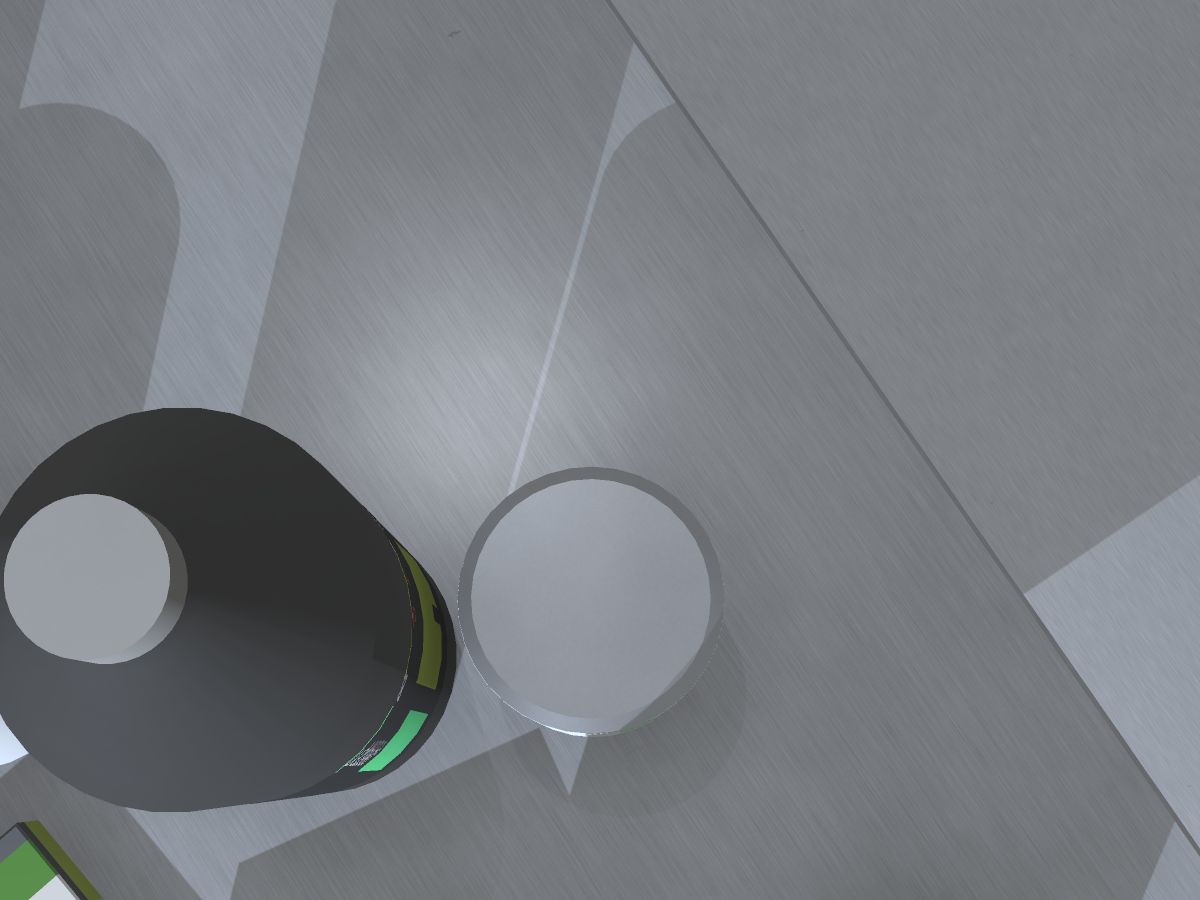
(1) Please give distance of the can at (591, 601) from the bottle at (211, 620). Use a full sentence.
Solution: As the crow flies, the can at (591, 601) to the bottle at (211, 620) is 0.186 m.
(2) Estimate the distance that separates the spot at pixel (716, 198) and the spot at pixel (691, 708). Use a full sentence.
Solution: Measured point to point, the spot at pixel (716, 198) and the spot at pixel (691, 708) are 0.171 m apart.
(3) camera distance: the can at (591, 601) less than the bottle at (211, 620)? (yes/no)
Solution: no
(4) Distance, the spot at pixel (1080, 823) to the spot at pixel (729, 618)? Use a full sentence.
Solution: The spot at pixel (1080, 823) and the spot at pixel (729, 618) are 0.130 m apart.
